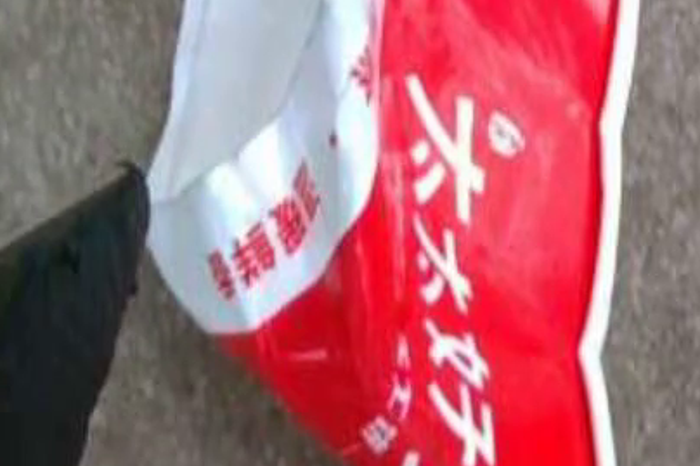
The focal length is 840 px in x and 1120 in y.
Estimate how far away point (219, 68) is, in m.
0.183
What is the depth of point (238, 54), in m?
0.180
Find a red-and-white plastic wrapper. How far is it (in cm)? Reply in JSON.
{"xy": [388, 167], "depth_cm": 14.7}
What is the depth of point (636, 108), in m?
0.231
